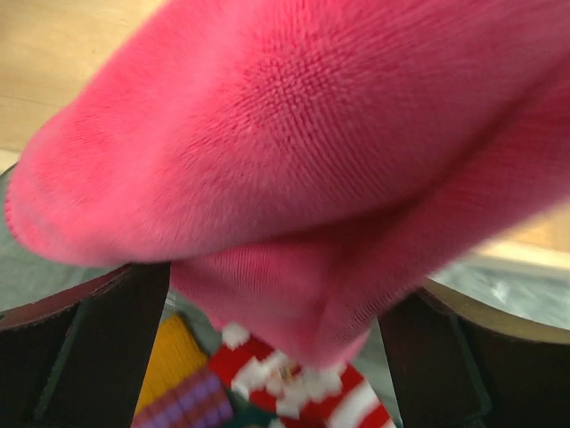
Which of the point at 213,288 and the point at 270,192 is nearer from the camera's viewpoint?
the point at 270,192

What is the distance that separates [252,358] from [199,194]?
0.555ft

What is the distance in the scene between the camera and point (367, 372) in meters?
0.279

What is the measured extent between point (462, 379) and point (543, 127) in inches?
2.04

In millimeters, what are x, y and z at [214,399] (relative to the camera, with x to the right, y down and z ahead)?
(-48, 127, 240)

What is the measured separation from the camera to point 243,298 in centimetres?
13.6

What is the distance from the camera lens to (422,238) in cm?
8.1

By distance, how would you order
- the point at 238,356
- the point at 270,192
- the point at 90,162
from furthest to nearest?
the point at 238,356
the point at 90,162
the point at 270,192

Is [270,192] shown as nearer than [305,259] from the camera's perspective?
Yes

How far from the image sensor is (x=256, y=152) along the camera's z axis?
79 mm

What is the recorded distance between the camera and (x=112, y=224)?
0.100 meters

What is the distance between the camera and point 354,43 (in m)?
0.064

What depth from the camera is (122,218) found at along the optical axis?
0.319 feet

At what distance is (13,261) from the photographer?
0.782 ft

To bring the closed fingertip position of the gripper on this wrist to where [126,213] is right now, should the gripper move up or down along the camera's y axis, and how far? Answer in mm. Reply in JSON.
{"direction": "up", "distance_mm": 18}

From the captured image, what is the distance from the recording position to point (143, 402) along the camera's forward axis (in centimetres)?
22.9

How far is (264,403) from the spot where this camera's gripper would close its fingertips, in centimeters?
12.5

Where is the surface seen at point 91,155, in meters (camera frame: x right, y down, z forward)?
(-0.059, -0.018, 0.105)

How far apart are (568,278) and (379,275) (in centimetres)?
35.6

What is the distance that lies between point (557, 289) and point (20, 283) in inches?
18.24

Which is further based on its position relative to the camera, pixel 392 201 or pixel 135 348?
pixel 135 348

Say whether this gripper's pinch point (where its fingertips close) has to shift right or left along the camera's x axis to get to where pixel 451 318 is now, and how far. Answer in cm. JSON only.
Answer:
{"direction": "right", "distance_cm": 4.4}

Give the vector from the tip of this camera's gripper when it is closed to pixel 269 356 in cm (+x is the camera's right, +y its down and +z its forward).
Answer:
(-0.3, 7.4, 7.7)

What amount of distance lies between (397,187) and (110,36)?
299 mm

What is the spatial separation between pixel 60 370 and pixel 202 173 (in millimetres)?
54

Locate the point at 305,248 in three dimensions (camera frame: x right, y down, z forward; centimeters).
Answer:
(0.7, 1.0, 11.0)

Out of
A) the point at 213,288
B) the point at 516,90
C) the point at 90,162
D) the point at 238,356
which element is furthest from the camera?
the point at 238,356
